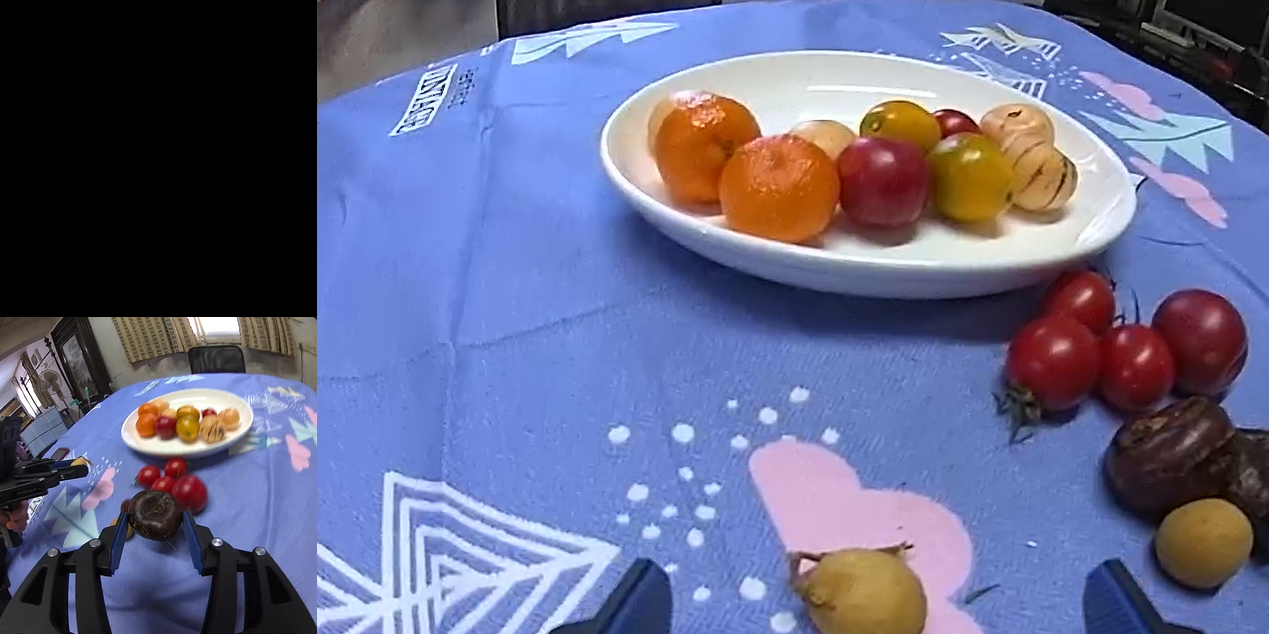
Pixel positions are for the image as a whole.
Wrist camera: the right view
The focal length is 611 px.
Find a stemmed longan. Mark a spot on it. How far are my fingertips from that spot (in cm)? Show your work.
Where the fingertips would meet: at (873, 558), depth ≈ 13.1 cm
Stemmed longan: at (866, 607), depth ≈ 12.3 cm
Forward = object depth - fingertip depth = 12.3 - 13.1 = -0.8 cm
Right of the fingertips ≈ -0.2 cm
Down from the fingertips ≈ 0.9 cm
Distance = √(forward² + right² + down²) = √((-0.8)² + (-0.2)² + 0.9²) = 1.2 cm
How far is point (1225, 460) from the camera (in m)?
0.153
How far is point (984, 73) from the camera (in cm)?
43.0
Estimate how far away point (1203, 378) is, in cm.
19.4
